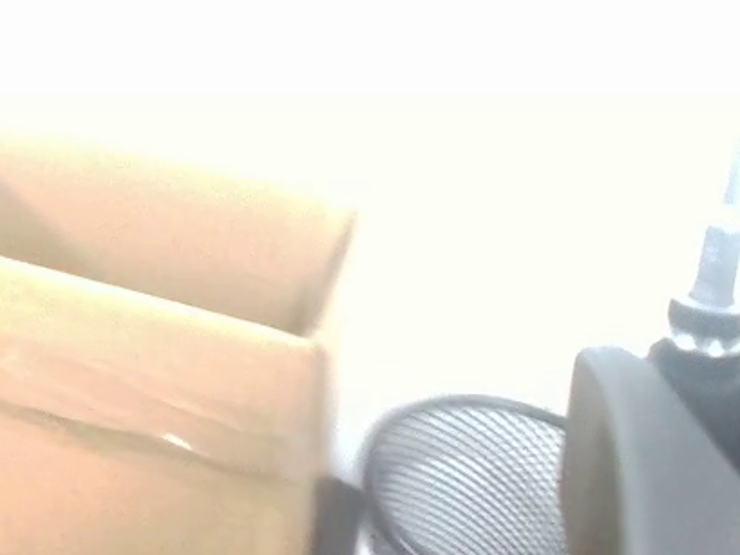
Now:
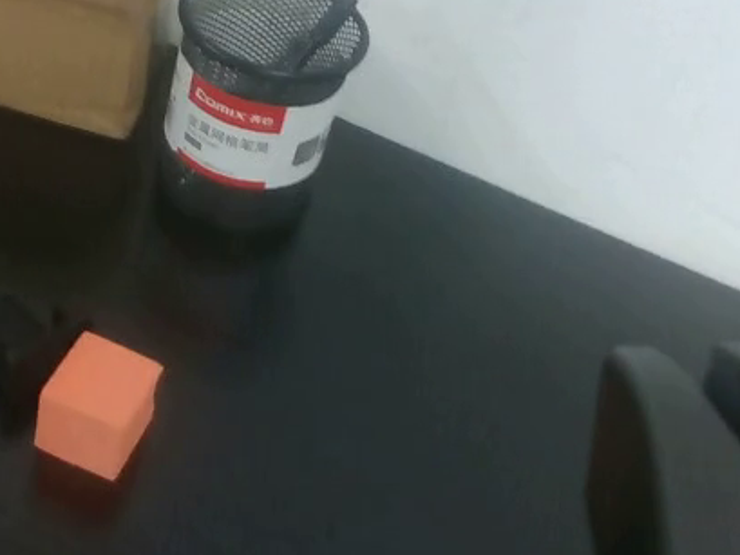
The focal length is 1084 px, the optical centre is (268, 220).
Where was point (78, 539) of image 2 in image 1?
out of view
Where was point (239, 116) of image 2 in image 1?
out of view
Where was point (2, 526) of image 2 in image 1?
out of view
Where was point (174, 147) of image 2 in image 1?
out of view
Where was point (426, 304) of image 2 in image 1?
out of view
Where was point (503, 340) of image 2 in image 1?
out of view
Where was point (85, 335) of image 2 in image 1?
out of view
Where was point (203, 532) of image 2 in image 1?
out of view
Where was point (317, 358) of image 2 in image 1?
out of view
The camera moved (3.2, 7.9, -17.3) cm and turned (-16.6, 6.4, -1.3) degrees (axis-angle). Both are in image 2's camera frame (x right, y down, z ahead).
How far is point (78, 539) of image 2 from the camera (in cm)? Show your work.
In image 1: out of view, so can't triangulate
Estimated depth: about 41.0 cm
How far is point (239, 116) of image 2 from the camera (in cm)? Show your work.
In image 1: out of view, so can't triangulate
Estimated depth: about 49.7 cm
